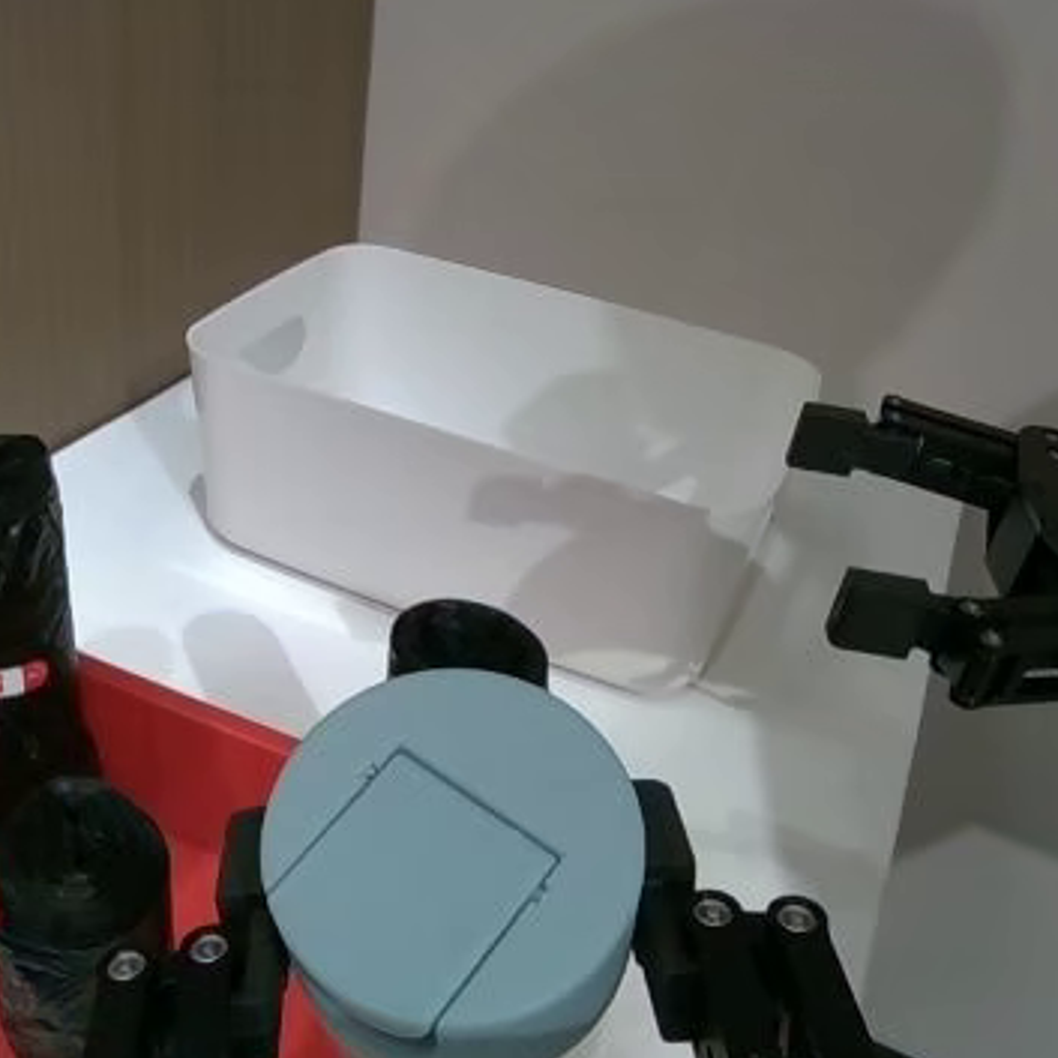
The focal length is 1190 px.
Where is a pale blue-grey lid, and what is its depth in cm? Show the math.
Pixel: (445, 876)
Edge pixels: (262, 878), (642, 878)
Span in the image = 642 - 262 = 380 px
Real span ≈ 5.1 cm
Distance from the camera = focal length · real span / span in the image = 1190 · 5.1 / 380 = 16.0 cm
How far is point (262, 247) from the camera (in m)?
0.85
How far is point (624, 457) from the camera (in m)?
0.70
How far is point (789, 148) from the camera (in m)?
0.79
